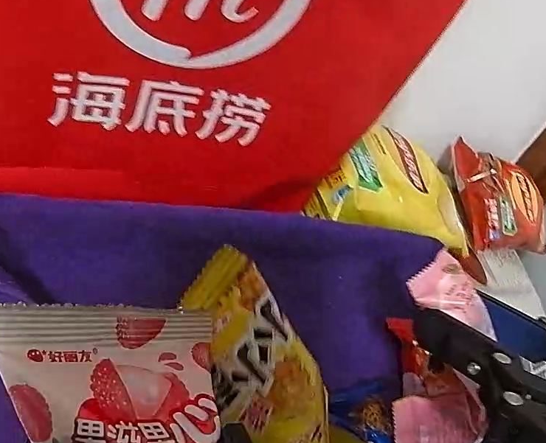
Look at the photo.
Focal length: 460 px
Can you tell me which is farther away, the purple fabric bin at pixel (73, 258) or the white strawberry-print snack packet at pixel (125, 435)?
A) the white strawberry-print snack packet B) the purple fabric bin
B
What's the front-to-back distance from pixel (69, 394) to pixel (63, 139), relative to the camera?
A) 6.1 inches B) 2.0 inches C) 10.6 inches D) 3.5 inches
D
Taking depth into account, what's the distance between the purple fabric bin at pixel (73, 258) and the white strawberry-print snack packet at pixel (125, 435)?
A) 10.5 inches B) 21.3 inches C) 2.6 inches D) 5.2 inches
D
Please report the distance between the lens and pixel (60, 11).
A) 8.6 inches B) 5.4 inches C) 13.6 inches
B
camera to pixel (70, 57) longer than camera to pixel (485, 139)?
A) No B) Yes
A
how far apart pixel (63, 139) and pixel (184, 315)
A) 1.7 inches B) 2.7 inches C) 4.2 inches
C
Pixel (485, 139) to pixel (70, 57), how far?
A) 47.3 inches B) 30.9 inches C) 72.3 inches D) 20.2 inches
D
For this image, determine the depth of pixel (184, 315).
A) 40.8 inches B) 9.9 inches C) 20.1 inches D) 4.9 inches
D
